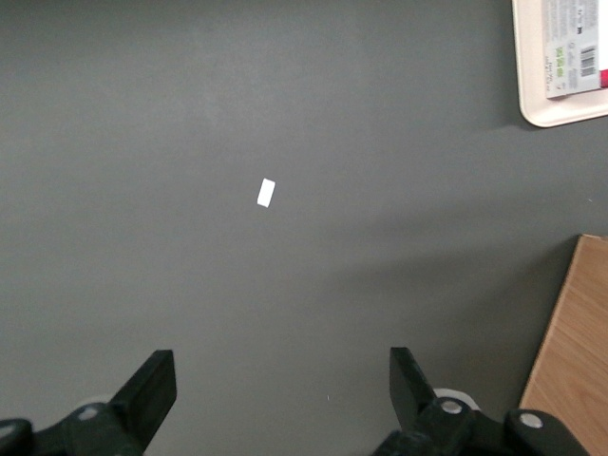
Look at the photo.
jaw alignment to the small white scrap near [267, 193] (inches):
1.7 to the left, 1.9 up
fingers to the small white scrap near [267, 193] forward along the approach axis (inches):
15.1
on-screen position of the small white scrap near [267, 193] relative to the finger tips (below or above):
above
